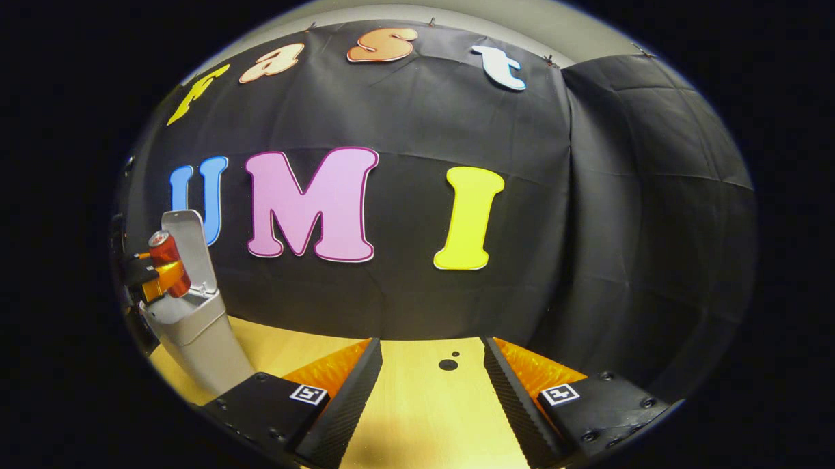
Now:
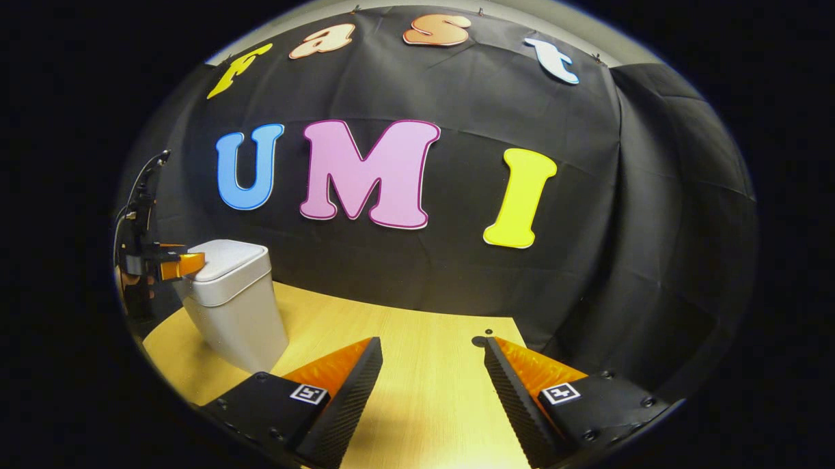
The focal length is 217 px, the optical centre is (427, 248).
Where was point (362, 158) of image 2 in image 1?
[302, 191]
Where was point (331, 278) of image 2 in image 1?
[288, 314]
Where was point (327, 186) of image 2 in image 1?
[271, 222]
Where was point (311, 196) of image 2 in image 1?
[257, 233]
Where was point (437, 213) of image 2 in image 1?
[383, 243]
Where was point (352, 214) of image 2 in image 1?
[298, 250]
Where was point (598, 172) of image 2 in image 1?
[550, 181]
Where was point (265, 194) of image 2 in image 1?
[215, 232]
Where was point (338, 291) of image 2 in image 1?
[297, 327]
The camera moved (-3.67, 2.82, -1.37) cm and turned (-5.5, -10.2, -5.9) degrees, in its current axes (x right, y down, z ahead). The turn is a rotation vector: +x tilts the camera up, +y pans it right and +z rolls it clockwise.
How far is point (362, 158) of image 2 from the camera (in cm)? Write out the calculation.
In image 1: (302, 191)
Lens distortion: too large to triangulate
Estimated depth ≈ 46.7 cm
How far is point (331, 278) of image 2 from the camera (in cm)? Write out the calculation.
In image 1: (288, 314)
Lens distortion: too large to triangulate
Estimated depth ≈ 63.4 cm
